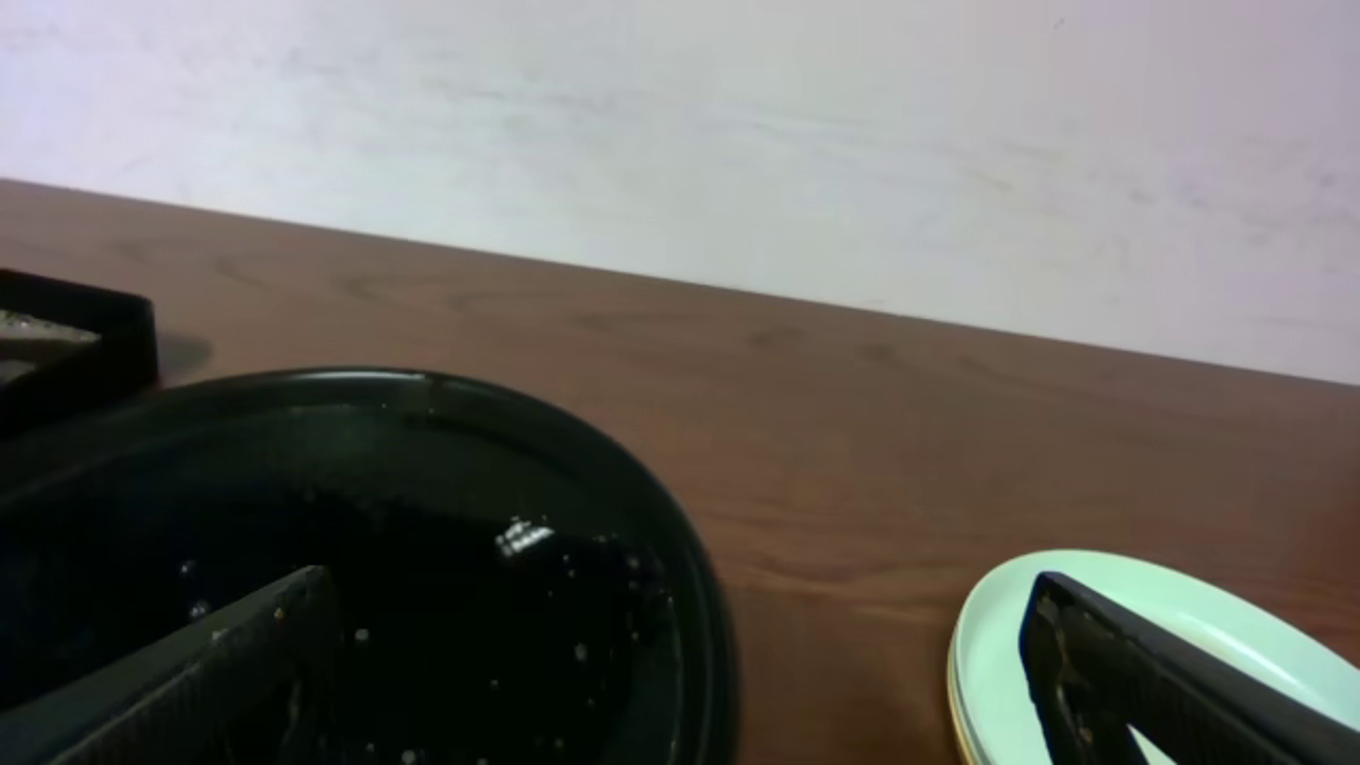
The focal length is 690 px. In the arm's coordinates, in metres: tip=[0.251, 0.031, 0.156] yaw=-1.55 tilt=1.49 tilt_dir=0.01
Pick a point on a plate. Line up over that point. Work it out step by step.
Plate: pixel (1182, 604)
Spot straight below the gripper: below the picture
Offset right in the picture ≈ 0.238 m
Offset up in the picture ≈ 0.154 m
Picture right, in the arm's axes = (cos(yaw), sin(yaw)) = (cos(-1.55), sin(-1.55)) = (0.021, -1.000)
Picture up, in the arm's axes = (-sin(yaw), cos(yaw)) = (1.000, 0.021)
Move = offset right × picture right + offset up × picture up = 0.238 × (0.021, -1.000) + 0.154 × (1.000, 0.021) = (0.159, -0.235) m
New position = tip + move = (0.251, 0.031) + (0.159, -0.235) = (0.410, -0.204) m
Length of the move = √(0.159² + (-0.235)²) = 0.284 m
Already lined up (within 0.02 m)? 0.284 ≥ 0.02, so no
